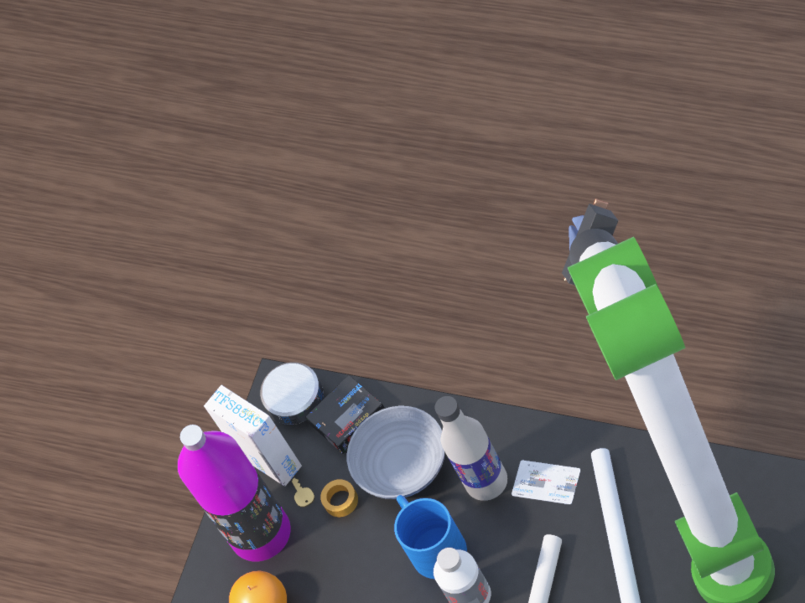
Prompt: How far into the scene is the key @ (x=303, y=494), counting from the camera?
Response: Depth: 4.33 meters.

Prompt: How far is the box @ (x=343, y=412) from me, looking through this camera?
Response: 4.35 meters, roughly.

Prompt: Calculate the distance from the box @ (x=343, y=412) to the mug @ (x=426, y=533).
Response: Around 0.22 meters, point to point.

